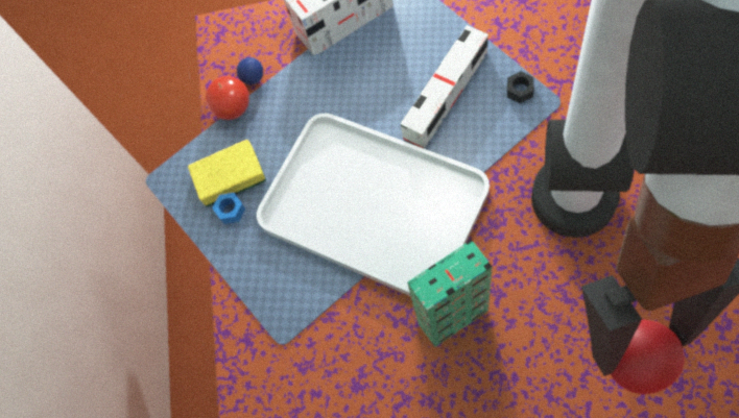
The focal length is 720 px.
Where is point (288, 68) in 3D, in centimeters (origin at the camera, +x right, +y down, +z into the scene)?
(-12.9, -22.5, 115.7)

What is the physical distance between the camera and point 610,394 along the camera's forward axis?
35.55 inches

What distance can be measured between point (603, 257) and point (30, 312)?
84.8cm

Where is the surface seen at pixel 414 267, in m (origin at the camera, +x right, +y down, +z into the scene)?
(0.063, 0.081, 0.995)

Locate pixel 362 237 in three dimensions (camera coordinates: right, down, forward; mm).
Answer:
(-10, 40, 1023)

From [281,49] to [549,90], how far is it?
0.43 metres

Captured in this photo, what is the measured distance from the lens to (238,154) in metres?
1.07

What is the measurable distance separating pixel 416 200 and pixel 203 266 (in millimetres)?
826

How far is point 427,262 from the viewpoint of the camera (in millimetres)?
996

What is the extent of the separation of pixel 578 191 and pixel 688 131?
569mm

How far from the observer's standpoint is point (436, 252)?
1000 millimetres

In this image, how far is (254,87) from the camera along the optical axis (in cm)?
115.5

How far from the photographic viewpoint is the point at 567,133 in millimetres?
830

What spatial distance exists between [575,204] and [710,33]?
0.63 meters

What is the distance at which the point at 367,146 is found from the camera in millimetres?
1079

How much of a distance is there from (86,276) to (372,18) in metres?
0.69

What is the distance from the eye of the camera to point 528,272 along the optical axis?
97.8 centimetres

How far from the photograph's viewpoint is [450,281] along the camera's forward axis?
793 millimetres
